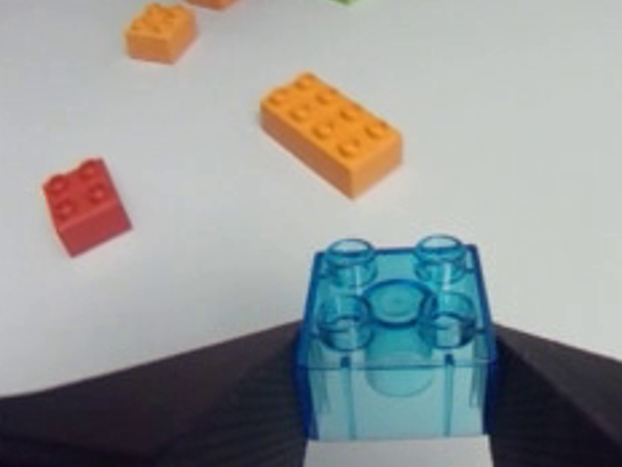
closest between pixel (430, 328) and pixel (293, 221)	Pixel (430, 328)
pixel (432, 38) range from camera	33.7 cm
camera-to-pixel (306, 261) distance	24.5 cm
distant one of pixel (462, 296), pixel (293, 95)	Pixel (293, 95)
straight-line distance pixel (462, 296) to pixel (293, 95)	19.7 cm
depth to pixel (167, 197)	27.3 cm
